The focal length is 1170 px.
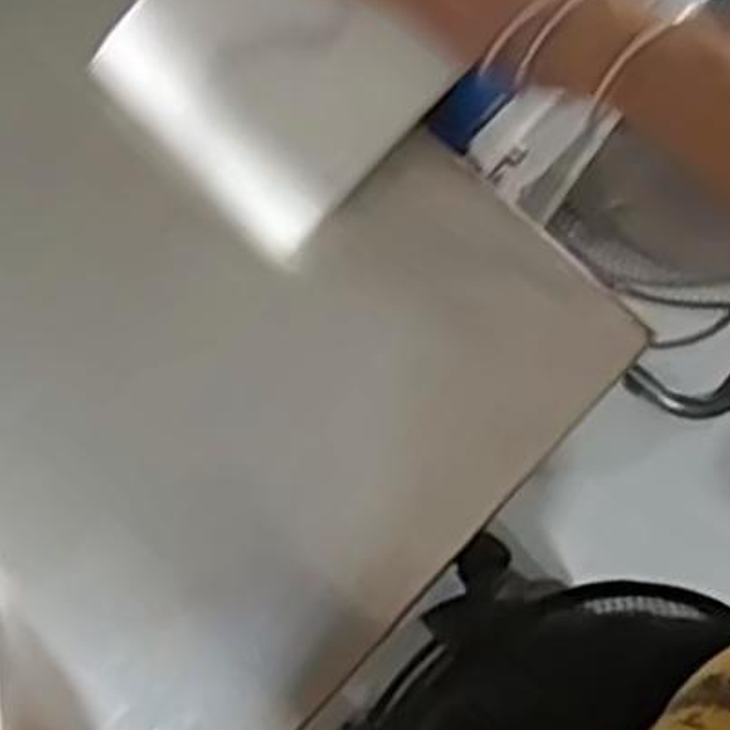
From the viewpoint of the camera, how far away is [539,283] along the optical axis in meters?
0.503

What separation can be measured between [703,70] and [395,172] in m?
0.134

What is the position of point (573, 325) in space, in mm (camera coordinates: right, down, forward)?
(88, -18, 505)

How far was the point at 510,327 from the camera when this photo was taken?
51.1 centimetres

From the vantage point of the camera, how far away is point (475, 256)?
0.506 meters

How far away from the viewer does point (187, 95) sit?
1.572 feet

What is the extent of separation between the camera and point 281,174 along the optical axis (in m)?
0.491

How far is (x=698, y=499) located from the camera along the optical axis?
1337 millimetres

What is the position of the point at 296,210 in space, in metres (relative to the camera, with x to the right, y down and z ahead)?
(-0.029, -0.066, 0.494)

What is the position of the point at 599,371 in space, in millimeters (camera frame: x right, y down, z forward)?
(98, 1, 507)

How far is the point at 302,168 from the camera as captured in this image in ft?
1.609

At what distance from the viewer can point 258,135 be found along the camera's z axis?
0.487 m

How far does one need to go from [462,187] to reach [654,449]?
0.908m

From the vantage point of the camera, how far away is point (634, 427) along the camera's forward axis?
4.449 ft
